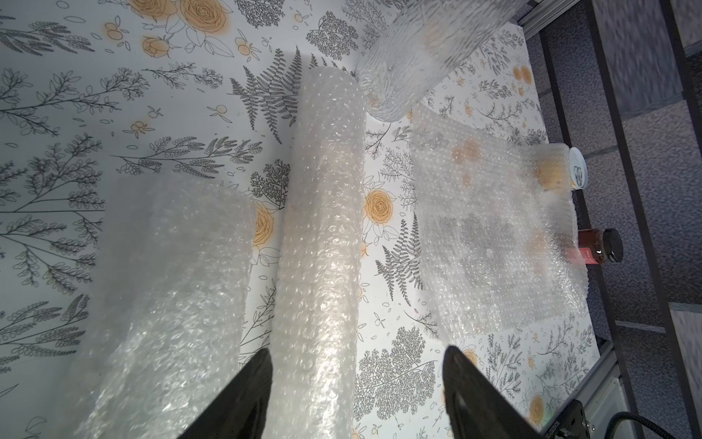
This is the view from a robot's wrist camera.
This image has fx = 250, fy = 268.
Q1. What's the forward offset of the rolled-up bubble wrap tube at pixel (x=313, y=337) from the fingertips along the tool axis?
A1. approx. 0.063 m

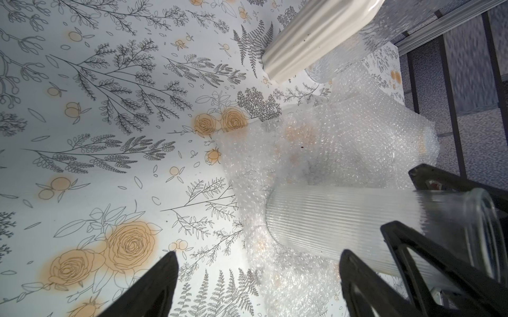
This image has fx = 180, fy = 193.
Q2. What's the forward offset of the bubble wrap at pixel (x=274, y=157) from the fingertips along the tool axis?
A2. approx. 0.186 m

